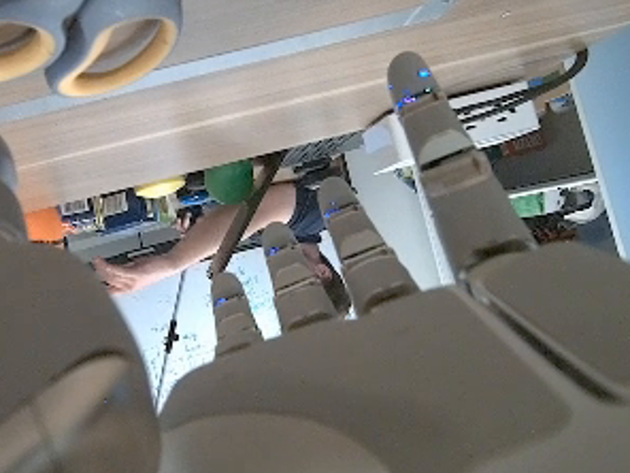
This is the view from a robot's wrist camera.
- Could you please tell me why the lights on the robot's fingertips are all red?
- They aren't red; they look mostly blue.
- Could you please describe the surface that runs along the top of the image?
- It is a light brown tabletop with a wood-like finish.
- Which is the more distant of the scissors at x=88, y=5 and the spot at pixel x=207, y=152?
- the spot at pixel x=207, y=152
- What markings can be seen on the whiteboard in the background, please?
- Faint handwritten scribbles.
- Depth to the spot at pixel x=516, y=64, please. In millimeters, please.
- 447 mm
